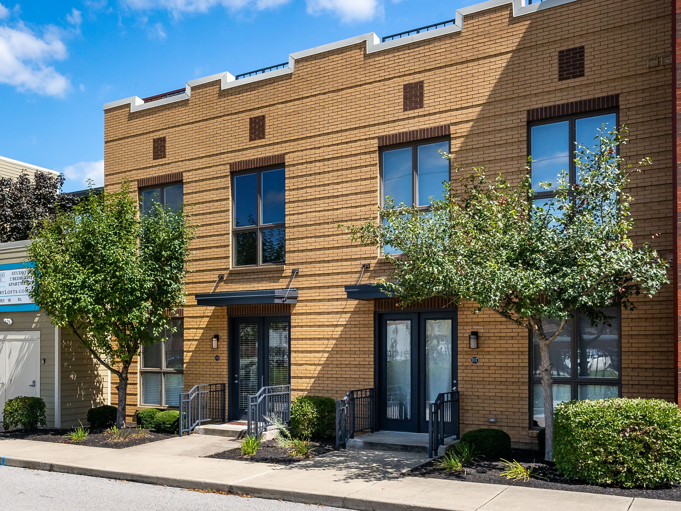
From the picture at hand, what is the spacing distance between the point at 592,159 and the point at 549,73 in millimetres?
2709

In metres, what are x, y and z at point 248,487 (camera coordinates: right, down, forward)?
(-1.36, 3.44, 9.68)

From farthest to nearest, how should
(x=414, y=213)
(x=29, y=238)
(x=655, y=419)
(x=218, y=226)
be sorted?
(x=29, y=238), (x=218, y=226), (x=414, y=213), (x=655, y=419)

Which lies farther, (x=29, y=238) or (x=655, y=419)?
(x=29, y=238)

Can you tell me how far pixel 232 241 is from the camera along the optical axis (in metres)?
16.1

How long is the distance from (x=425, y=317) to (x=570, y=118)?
4750mm

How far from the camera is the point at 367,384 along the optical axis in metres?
13.8

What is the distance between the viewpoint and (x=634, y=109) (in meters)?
11.5

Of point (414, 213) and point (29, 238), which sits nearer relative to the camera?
point (414, 213)

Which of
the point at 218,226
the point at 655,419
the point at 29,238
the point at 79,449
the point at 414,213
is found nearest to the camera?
the point at 655,419

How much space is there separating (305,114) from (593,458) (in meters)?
9.64

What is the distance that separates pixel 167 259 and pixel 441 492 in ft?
28.6

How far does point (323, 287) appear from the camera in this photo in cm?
1458

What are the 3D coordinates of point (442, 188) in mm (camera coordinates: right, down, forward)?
(2073, -1358, 13364)

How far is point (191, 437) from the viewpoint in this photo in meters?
14.6

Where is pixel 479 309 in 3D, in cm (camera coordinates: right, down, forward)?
(216, 84, 1019)

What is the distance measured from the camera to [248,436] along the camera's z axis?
12.7 metres

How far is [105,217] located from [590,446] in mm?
10858

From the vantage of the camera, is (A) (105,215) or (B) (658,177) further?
(A) (105,215)

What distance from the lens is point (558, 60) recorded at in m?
12.3

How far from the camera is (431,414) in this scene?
440 inches

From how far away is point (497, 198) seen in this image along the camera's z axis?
1108 cm

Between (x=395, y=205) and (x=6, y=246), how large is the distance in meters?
11.0
